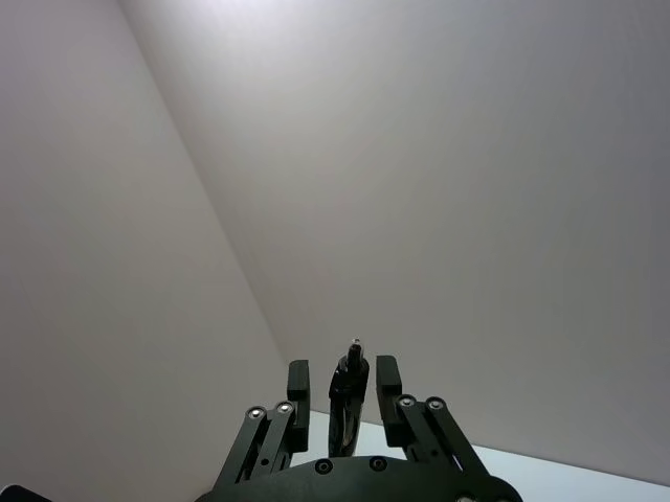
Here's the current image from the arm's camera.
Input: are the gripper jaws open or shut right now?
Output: open
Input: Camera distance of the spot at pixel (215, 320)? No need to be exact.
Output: Maybe 33 inches.
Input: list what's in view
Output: A black two-finger gripper, a slim glossy black object with a narrow tip, plain greyish walls and a pale white surface at the bottom.
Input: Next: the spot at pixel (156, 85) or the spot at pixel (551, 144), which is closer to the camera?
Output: The spot at pixel (551, 144) sits closer.
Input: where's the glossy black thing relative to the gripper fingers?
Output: between the two fingers, as seen from the camera
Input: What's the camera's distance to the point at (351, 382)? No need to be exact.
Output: About 6 inches.
